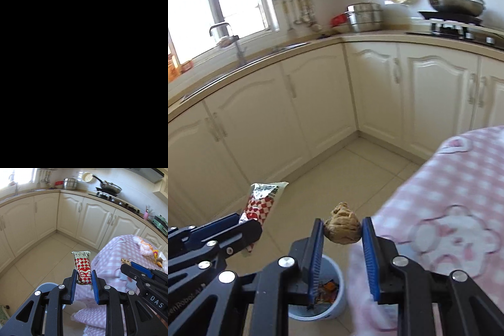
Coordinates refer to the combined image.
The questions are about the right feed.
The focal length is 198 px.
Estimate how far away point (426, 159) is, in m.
1.11
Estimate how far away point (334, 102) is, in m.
1.22
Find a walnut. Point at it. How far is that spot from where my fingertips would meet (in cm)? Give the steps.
Where the fingertips would meet: pixel (343, 229), depth ≈ 12.9 cm
Walnut: pixel (342, 228), depth ≈ 11.7 cm
Forward = object depth − fingertip depth = 11.7 − 12.9 = -1.2 cm
Right of the fingertips ≈ 0.0 cm
Down from the fingertips ≈ -0.4 cm
Distance = √(forward² + right² + down²) = √((-1.2)² + 0.0² + (-0.4)²) = 1.3 cm
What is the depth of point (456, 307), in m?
0.05
